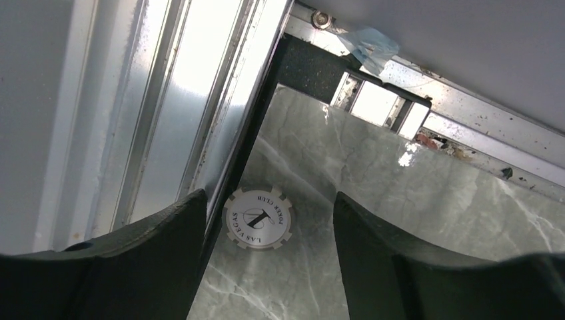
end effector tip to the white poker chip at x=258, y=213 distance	0.6 inches
